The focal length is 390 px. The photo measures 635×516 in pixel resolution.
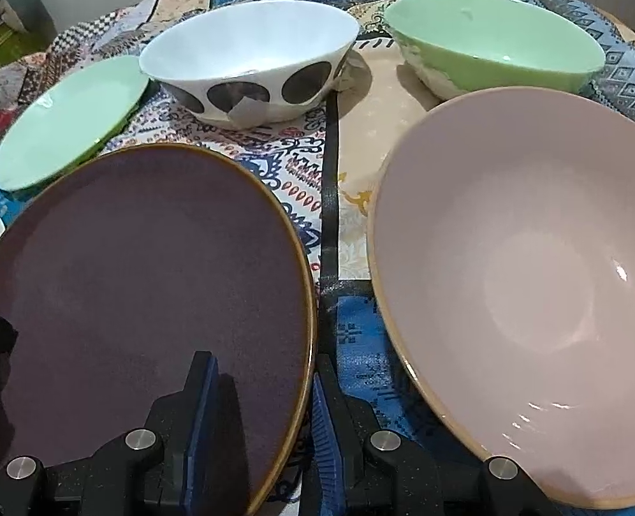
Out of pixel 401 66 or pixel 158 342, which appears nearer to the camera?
pixel 158 342

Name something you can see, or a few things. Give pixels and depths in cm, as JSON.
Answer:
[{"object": "pink bowl", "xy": [561, 288], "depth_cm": 14.0}, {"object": "spotted white bowl", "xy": [248, 58], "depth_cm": 26.7}, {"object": "green bowl", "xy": [491, 39], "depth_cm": 23.9}]

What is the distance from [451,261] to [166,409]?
111 mm

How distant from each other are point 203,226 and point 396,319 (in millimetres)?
89

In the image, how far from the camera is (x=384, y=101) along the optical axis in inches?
8.55

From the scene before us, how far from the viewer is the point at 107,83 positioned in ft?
1.053

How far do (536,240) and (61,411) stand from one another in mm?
212

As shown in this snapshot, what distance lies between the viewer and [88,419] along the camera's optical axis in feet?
0.406

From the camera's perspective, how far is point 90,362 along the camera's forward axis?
0.138m

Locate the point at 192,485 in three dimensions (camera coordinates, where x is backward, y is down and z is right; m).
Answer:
(-0.066, 0.045, -0.023)

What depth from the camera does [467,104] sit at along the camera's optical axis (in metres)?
0.141

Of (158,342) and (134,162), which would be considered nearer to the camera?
(158,342)

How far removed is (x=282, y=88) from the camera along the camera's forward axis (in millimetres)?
193

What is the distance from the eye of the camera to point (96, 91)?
32.1cm

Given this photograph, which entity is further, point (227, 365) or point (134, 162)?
point (134, 162)

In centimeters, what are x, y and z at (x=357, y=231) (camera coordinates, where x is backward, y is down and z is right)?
(-16.7, -1.1, 1.7)

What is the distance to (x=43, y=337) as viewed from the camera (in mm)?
146

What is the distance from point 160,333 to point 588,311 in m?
0.171
